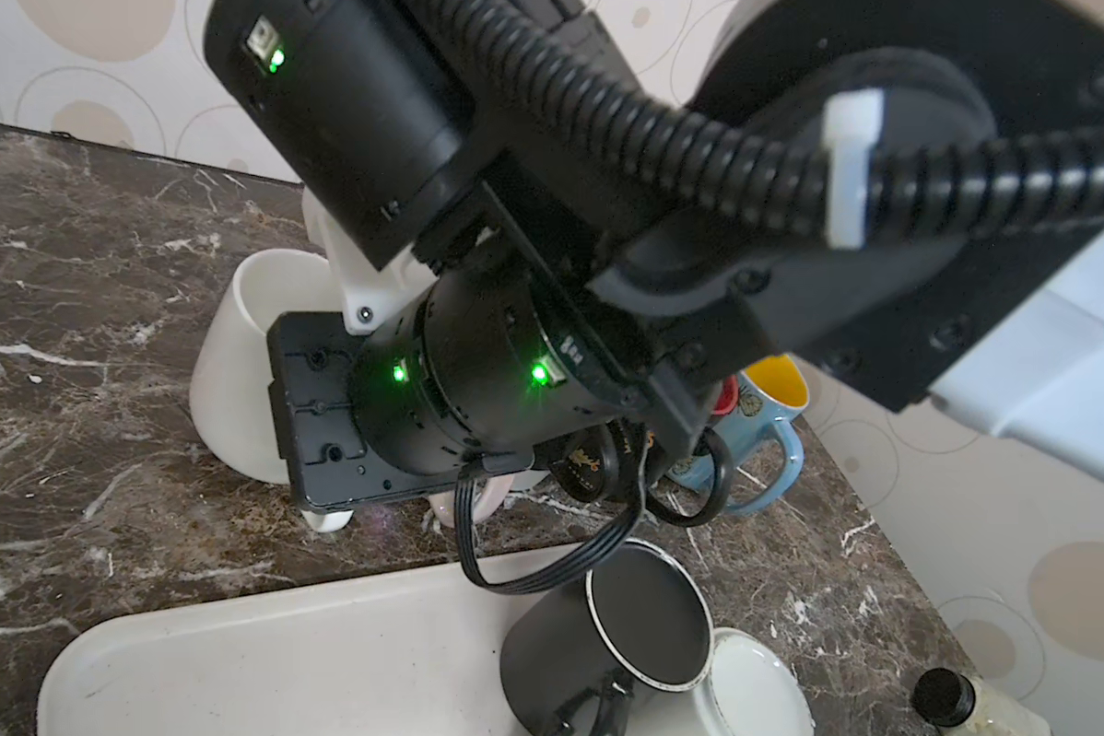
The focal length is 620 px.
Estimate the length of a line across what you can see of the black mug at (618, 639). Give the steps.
Actual size ~ 12.1 cm
Endpoints: (529, 731), (685, 572)
Apparent size = sqrt((685 - 529)**2 + (731 - 572)**2) = 223 px
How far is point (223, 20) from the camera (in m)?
0.124
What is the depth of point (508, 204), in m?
0.133
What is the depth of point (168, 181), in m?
0.489
